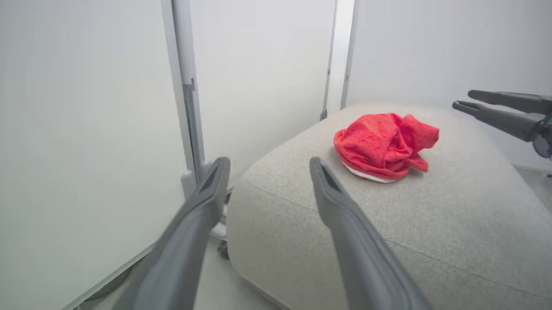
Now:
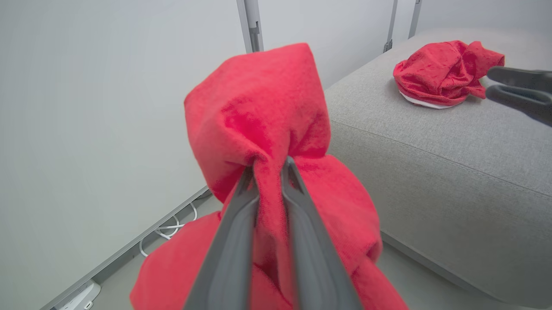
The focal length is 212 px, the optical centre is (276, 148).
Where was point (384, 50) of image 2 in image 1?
[320, 118]
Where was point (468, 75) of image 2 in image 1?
[408, 148]
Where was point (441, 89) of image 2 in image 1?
[385, 162]
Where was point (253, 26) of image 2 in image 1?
[188, 82]
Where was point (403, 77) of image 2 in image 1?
[344, 147]
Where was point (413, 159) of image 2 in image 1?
hidden
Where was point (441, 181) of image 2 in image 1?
hidden
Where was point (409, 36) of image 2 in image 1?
[341, 108]
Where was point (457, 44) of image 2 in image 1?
[392, 116]
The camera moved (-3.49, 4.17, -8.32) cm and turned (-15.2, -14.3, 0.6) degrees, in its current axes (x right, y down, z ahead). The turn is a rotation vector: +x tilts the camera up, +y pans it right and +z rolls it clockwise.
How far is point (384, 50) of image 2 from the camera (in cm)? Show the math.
Match in image 1: (320, 118)
Lens distortion: small
Corrected for the turn = (320, 118) rotated by (15.2, 14.3, -0.6) degrees = (386, 50)
Parallax in x = 386 − 384 = 2 px, too small to triangulate
Depth by eye ≈ 143.0 cm
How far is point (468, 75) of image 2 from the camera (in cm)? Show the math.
Match in image 1: (408, 148)
Lens distortion: too large to triangulate
Depth by eye ≈ 37.6 cm
